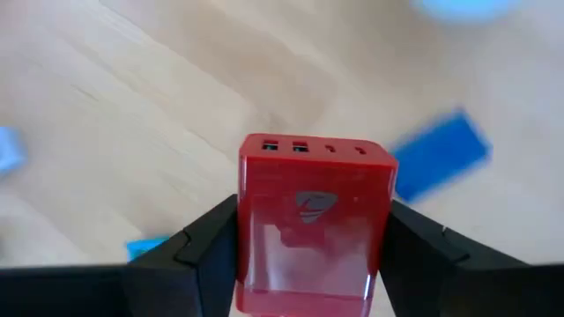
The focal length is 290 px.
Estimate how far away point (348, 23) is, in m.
0.218
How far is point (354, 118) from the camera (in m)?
0.214
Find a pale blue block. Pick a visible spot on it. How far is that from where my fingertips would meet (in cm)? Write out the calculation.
Where the fingertips would meet: pixel (308, 205), depth ≈ 10.9 cm
Pale blue block: pixel (14, 157), depth ≈ 26.0 cm
Ahead = object depth - fingertip depth = 26.0 - 10.9 = 15.1 cm
Right of the fingertips ≈ -25.4 cm
Down from the fingertips ≈ -1.8 cm
Straight-line distance = √(ahead² + right² + down²) = √(15.1² + (-25.4)² + (-1.8)²) = 29.6 cm
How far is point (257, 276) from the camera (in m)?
0.087
